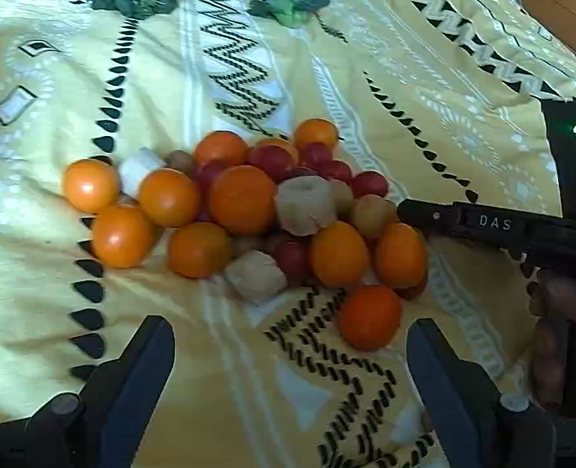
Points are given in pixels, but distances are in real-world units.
Question: Tell me how far it is between pixel [303, 408] and pixel [201, 84]. Use a full sentence.
Answer: A string stretched from pixel [303, 408] to pixel [201, 84] would measure 11.2in.

Question: Quick one: depth of pixel [201, 84]? Use a full sentence.
Answer: In camera coordinates, pixel [201, 84] has a depth of 13.4in.

Question: Quick one: depth of pixel [292, 201]? Use a full sentence.
Answer: Relative to the camera, pixel [292, 201] sits at a depth of 8.9in.

Question: Does the gap between the lens and pixel [333, 398] exceed 10in? Write 1 for yes and 0 for no.
Answer: 0

Question: What is the Euclidean distance between pixel [537, 348] and pixel [24, 91]? Use a full sentence.
Answer: Measured point to point, pixel [537, 348] and pixel [24, 91] are 17.0in apart.

